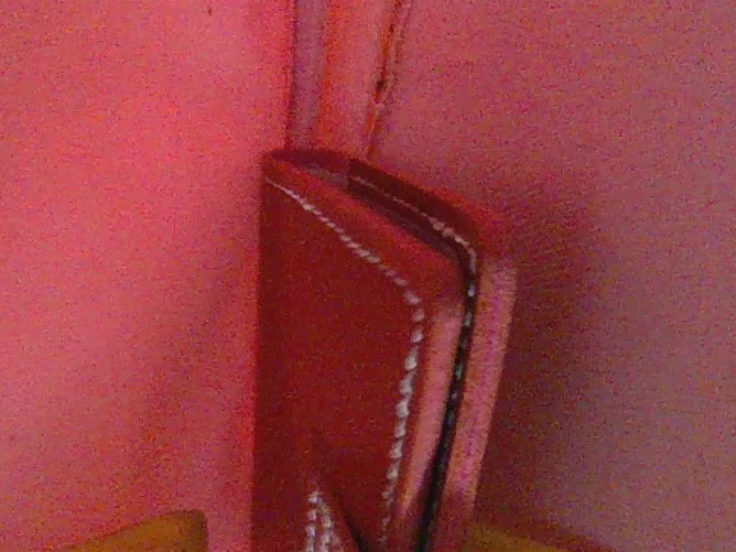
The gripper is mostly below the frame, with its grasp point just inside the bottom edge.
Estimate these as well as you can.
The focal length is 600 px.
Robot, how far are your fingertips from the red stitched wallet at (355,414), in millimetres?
around 32 millimetres
